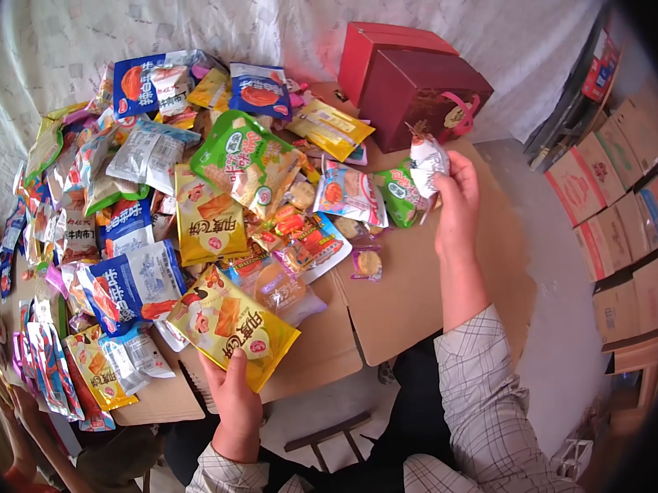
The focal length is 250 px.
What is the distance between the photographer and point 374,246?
0.42 m

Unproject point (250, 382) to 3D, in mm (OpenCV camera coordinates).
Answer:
(-95, 173, 276)

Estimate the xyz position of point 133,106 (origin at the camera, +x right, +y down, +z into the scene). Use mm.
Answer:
(-342, -248, 297)

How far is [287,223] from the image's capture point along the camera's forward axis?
0.38 m

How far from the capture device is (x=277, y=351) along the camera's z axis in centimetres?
30.6

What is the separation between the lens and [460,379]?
0.27 m

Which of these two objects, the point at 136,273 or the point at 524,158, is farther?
the point at 524,158

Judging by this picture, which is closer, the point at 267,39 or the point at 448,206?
the point at 448,206

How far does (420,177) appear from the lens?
304 millimetres

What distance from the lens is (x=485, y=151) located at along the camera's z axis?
1.24 m

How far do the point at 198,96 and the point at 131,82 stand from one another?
6.00 inches

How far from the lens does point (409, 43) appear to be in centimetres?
39.2

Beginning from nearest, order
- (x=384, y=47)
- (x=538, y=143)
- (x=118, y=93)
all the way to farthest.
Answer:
(x=118, y=93) → (x=384, y=47) → (x=538, y=143)

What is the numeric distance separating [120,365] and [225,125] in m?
0.42

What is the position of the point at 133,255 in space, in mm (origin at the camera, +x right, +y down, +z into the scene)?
(-270, 15, 274)

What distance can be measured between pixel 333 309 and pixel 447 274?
18.0cm

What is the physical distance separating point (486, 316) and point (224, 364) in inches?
13.36

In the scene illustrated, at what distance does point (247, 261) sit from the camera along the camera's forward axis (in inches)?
14.63

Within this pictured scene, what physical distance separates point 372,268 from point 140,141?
40.7cm

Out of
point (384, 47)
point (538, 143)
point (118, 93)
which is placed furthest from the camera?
point (538, 143)

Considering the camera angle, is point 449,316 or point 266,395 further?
point 266,395

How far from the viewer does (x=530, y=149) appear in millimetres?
1269

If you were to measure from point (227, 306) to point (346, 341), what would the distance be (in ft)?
0.64
